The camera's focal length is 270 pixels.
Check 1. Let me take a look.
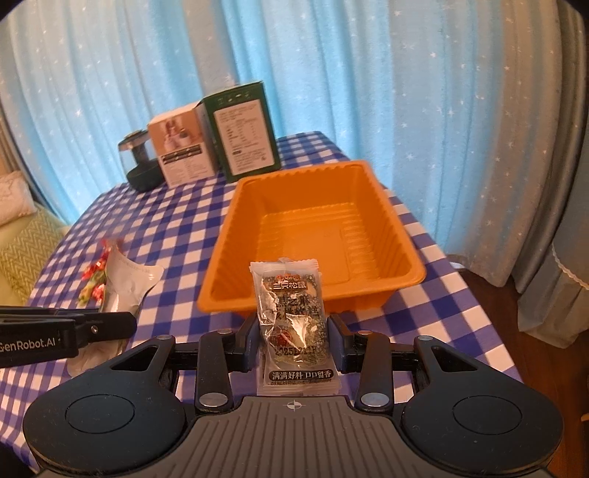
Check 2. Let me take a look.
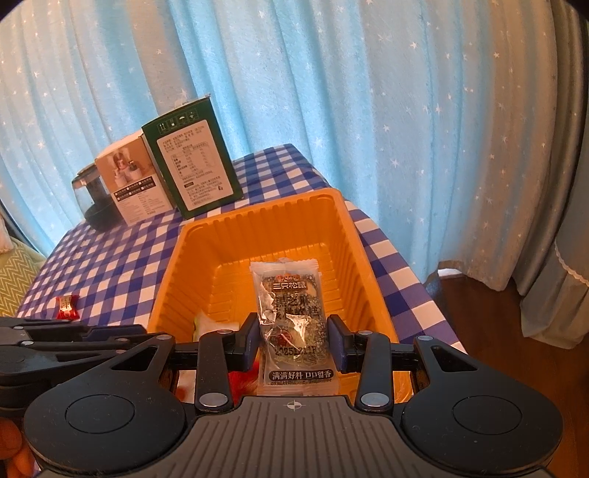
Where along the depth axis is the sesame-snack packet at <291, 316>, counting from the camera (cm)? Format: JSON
{"estimate_cm": 13.4}
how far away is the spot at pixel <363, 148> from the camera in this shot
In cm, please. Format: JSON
{"estimate_cm": 74.8}
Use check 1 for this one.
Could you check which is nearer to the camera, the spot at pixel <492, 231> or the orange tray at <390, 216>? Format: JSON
{"estimate": "orange tray at <390, 216>"}
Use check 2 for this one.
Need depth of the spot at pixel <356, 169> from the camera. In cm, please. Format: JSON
{"estimate_cm": 79.3}
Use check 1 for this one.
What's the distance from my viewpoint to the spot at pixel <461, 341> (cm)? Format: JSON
{"estimate_cm": 23.3}
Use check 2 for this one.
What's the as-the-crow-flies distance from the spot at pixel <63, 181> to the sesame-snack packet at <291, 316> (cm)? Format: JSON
{"estimate_cm": 120.5}
